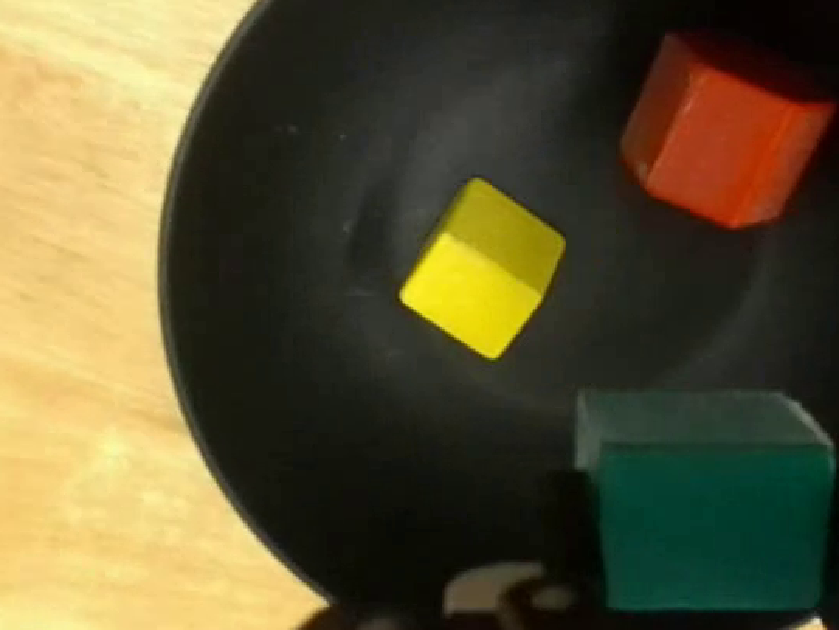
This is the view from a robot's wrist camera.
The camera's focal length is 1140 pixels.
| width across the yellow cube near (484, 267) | 3 centimeters |
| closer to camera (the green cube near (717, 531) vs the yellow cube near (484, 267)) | The green cube |
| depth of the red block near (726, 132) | 23 centimeters |
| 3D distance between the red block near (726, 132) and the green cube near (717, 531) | 10 centimeters |
